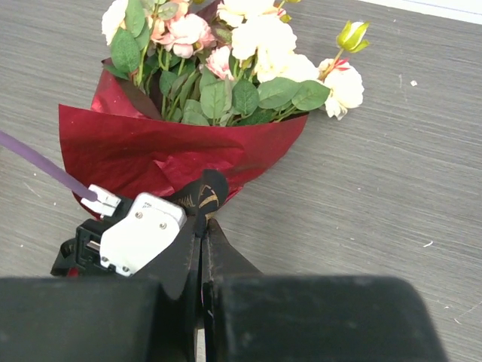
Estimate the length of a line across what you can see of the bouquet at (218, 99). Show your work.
Physical size ≈ 32.7 cm
Endpoints: (93, 99), (361, 99)
Size in the image = 361 − 93 = 268 px
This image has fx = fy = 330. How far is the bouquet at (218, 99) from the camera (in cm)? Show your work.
Distance = focal length × physical size / size in the image = 330 × 32.7 / 268 = 40.3 cm
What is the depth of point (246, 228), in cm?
41.8
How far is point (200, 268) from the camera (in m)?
0.090
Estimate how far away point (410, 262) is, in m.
0.387
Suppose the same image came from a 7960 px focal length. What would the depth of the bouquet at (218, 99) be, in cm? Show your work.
Distance = focal length × physical size / size in the image = 7960 × 32.7 / 268 = 971.2 cm
